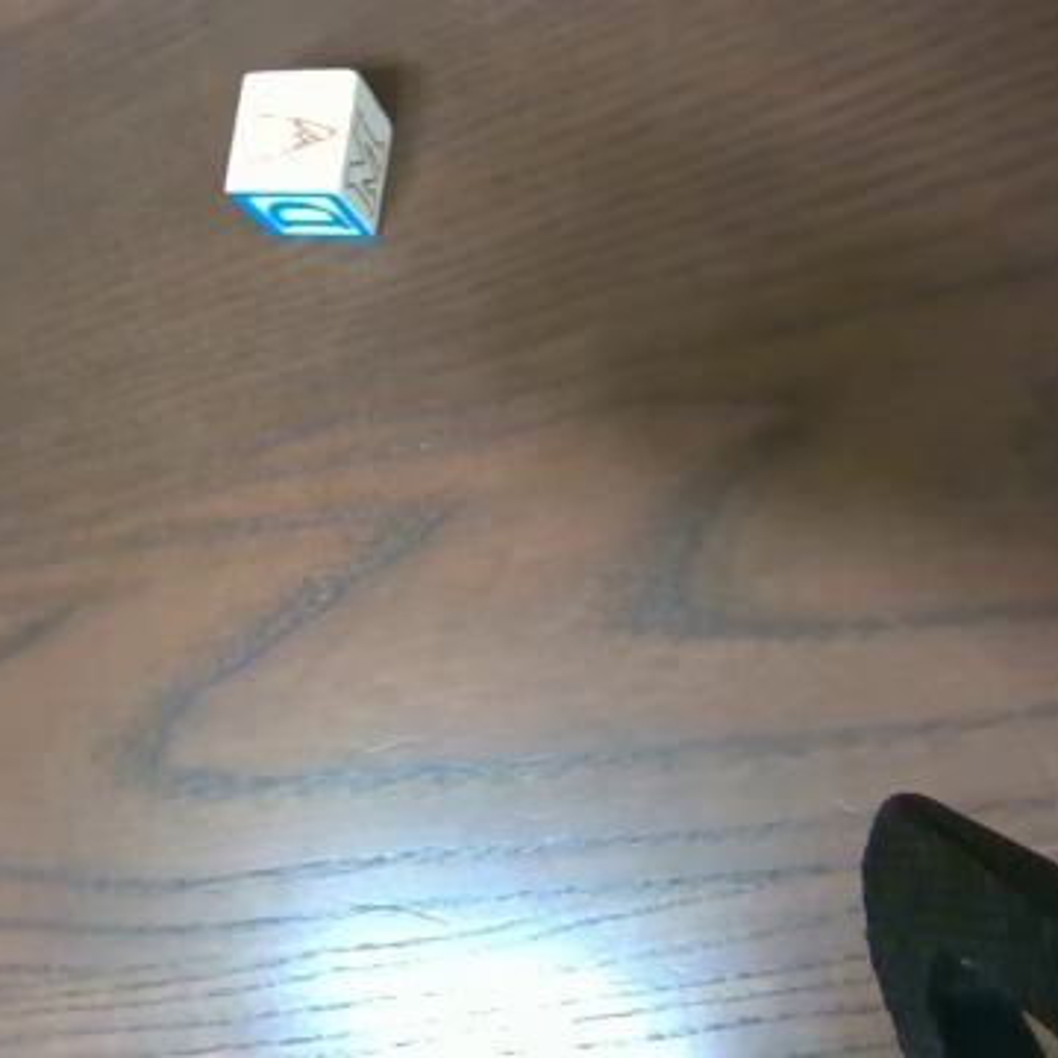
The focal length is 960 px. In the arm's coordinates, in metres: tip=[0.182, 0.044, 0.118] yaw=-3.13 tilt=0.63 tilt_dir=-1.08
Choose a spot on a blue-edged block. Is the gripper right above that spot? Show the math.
Blue-edged block: pixel (301, 216)
Spot straight below the gripper: (573, 744)
Offset right in the picture ≈ -0.064 m
Offset up in the picture ≈ 0.128 m
Picture right, in the arm's axes = (cos(yaw), sin(yaw)) = (cos(-3.13), sin(-3.13)) = (-1.000, -0.012)
Picture up, in the arm's axes = (-sin(yaw), cos(yaw)) = (0.012, -1.000)
Move = offset right · picture right + offset up · picture up = -0.064 · (-1.000, -0.012) + 0.128 · (0.012, -1.000) = (0.066, -0.127) m
Goal = tip + move = (0.182, 0.044) + (0.066, -0.127) = (0.248, -0.083) m
Length of the move = √(0.066² + (-0.127)²) = 0.143 m
Lined up (within 0.02 m)? 0.143 ≥ 0.02, so no
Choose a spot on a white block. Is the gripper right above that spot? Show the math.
White block: pixel (310, 160)
Spot straight below the gripper: (573, 744)
Offset right in the picture ≈ -0.055 m
Offset up in the picture ≈ 0.135 m
Picture right, in the arm's axes = (cos(yaw), sin(yaw)) = (cos(-3.13), sin(-3.13)) = (-1.000, -0.012)
Picture up, in the arm's axes = (-sin(yaw), cos(yaw)) = (0.012, -1.000)
Move = offset right · picture right + offset up · picture up = -0.055 · (-1.000, -0.012) + 0.135 · (0.012, -1.000) = (0.057, -0.134) m
Goal = tip + move = (0.182, 0.044) + (0.057, -0.134) = (0.239, -0.090) m
Length of the move = √(0.057² + (-0.134)²) = 0.146 m
Lined up (within 0.02 m)? 0.146 ≥ 0.02, so no
